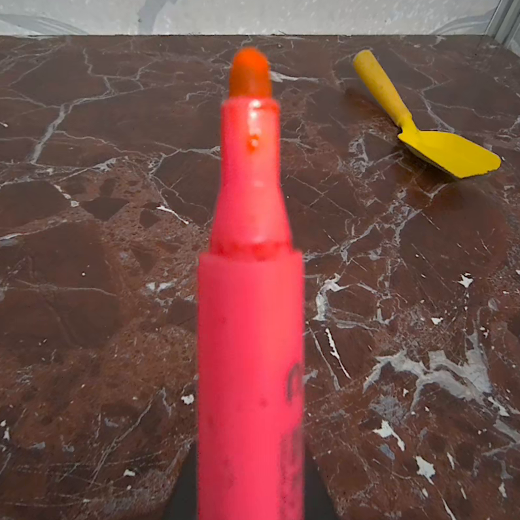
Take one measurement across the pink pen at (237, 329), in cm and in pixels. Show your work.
Physical size ≈ 1.4 cm
Edges: (198, 329), (302, 329)
Apparent size = 302 − 198 = 104 px
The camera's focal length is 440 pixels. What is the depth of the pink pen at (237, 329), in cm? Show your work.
Depth = focal length × physical size / apparent size = 440 × 1.4 / 104 = 5.9 cm
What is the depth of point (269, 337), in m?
0.056
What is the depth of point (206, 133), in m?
0.400
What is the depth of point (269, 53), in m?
0.538
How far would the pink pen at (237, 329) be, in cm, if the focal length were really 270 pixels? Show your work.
Depth = focal length × physical size / apparent size = 270 × 1.4 / 104 = 3.6 cm
